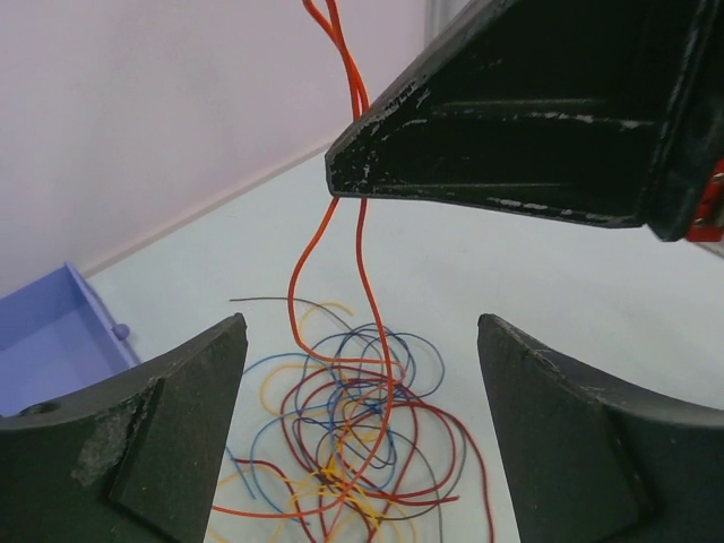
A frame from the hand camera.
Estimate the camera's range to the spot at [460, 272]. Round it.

23 inches.

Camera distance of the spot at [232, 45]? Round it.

23 inches.

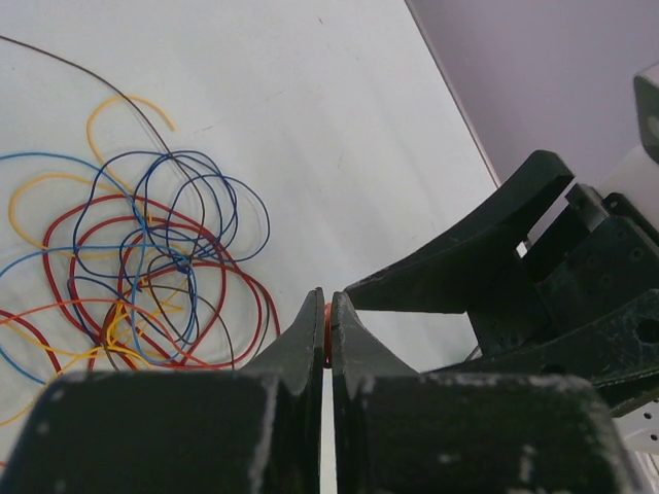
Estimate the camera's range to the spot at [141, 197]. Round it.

13 inches.

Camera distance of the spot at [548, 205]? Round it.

7 inches.

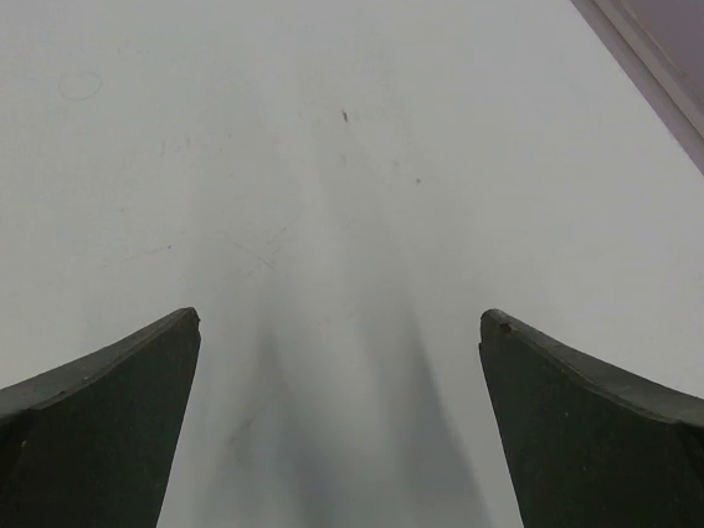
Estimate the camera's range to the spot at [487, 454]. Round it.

8 inches.

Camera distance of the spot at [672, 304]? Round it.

9 inches.

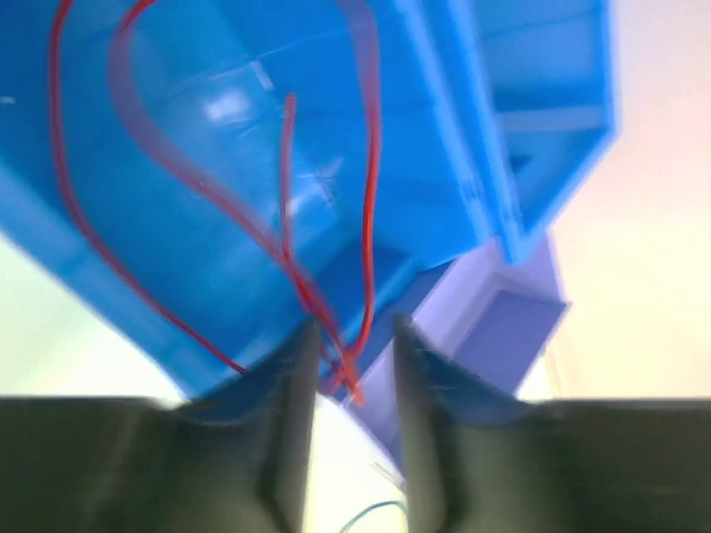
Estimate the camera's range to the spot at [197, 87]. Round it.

9 inches.

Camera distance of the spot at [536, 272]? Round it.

16 inches.

